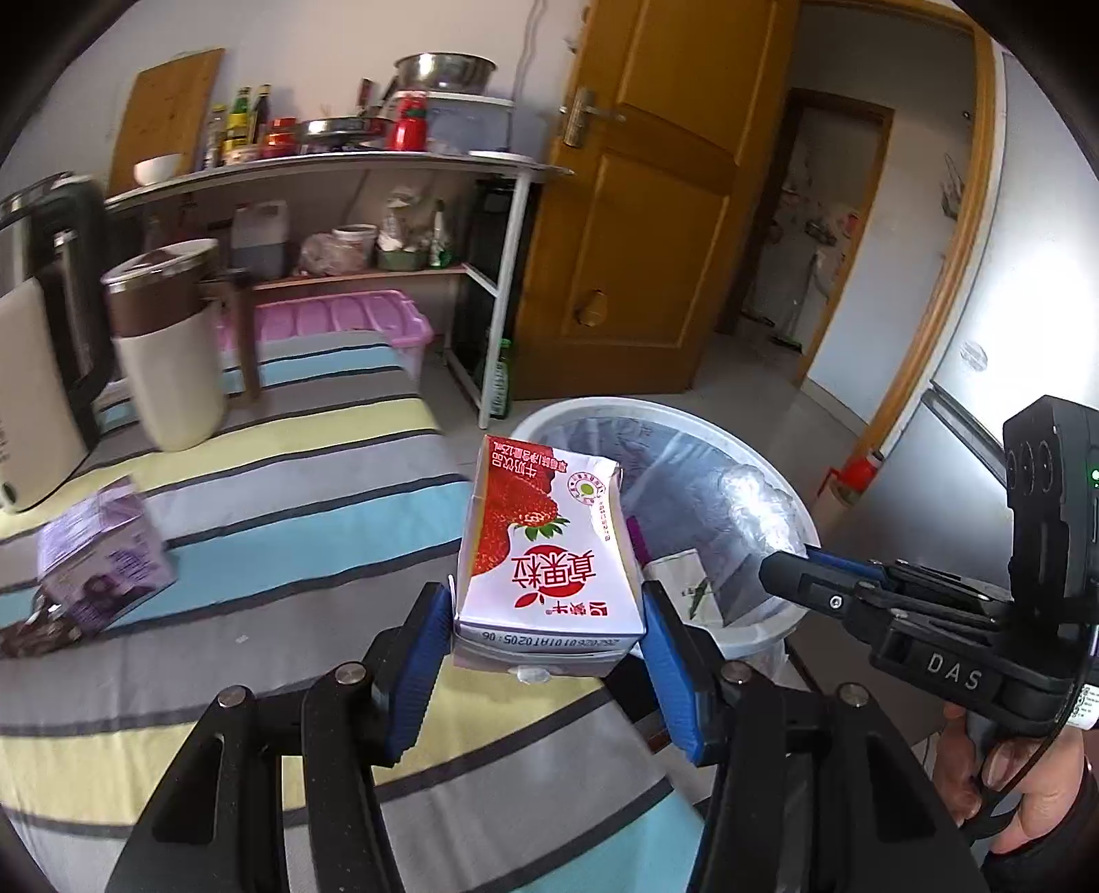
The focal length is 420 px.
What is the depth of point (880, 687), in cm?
61.7
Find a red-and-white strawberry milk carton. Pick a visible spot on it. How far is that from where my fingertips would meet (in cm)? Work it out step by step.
Where the fingertips would meet: pixel (543, 590), depth: about 13.1 cm
Red-and-white strawberry milk carton: pixel (547, 596), depth: about 10.7 cm
Ahead = object depth - fingertip depth = 10.7 - 13.1 = -2.4 cm
Right of the fingertips: about 0.1 cm
Down from the fingertips: about -0.5 cm
Total distance = sqrt(ahead^2 + right^2 + down^2) = sqrt((-2.4)^2 + 0.1^2 + (-0.5)^2) = 2.5 cm
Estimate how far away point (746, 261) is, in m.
2.419
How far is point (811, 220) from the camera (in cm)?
241.3
